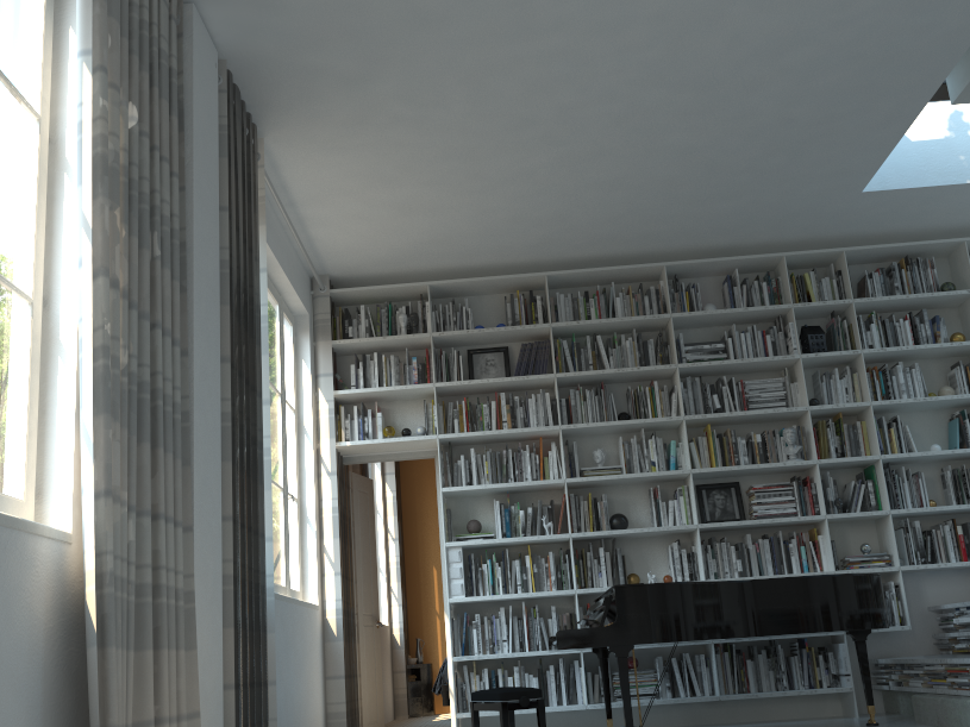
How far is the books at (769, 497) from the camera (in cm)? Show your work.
Edge pixels: (749, 497), (794, 496)
Actual size ≈ 30.6 cm
Apparent size = √((794 - 749)² + (497 - 496)²) = 45 px
Focal length ≈ 1060 px
Distance from the camera = focal length · actual size / apparent size = 1060 · 30.6 / 45 = 720.8 cm
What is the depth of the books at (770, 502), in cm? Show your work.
Edge pixels: (750, 503), (795, 500)
Actual size ≈ 31.0 cm
Apparent size = √((795 - 750)² + (503 - 500)²) = 45 px
Distance from the camera = focal length · actual size / apparent size = 1060 · 31.0 / 45 = 730.2 cm
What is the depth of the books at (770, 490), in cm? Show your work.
Edge pixels: (747, 491), (792, 488)
Actual size ≈ 31.0 cm
Apparent size = √((792 - 747)² + (491 - 488)²) = 45 px
Distance from the camera = focal length · actual size / apparent size = 1060 · 31.0 / 45 = 730.2 cm
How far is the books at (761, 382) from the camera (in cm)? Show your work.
Edge pixels: (744, 384), (783, 382)
Actual size ≈ 27.4 cm
Apparent size = √((783 - 744)² + (384 - 382)²) = 39 px
Distance from the camera = focal length · actual size / apparent size = 1060 · 27.4 / 39 = 744.7 cm
